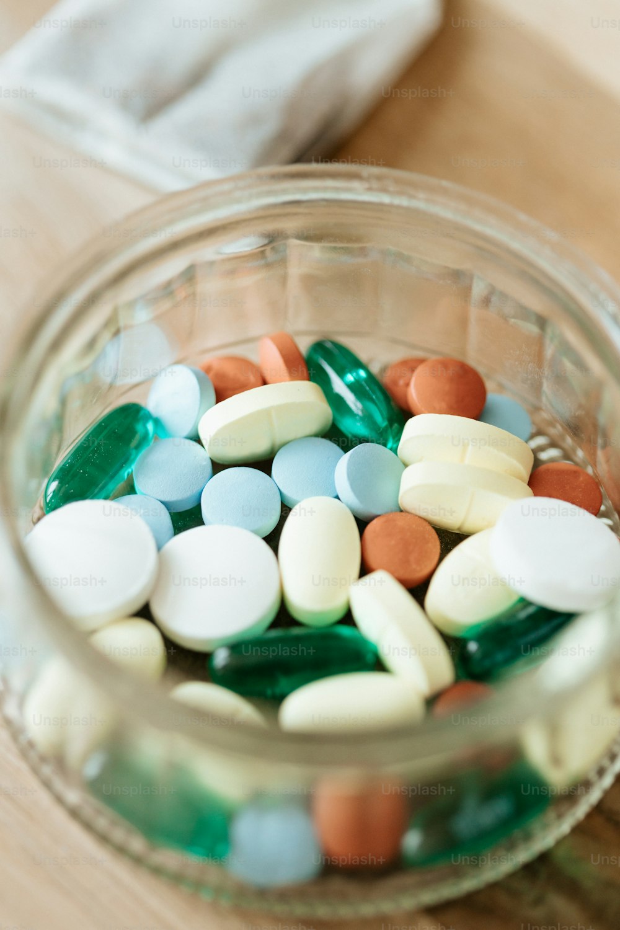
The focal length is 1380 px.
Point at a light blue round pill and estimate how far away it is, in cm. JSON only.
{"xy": [273, 845], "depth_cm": 15.4}
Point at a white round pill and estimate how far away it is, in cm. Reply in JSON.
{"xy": [94, 561], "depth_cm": 16.9}
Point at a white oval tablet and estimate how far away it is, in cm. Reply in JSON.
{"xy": [352, 703], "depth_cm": 15.8}
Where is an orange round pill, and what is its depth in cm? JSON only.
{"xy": [361, 822], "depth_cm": 15.2}
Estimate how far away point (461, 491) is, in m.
0.177
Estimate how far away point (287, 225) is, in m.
0.193
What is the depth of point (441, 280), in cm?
20.3
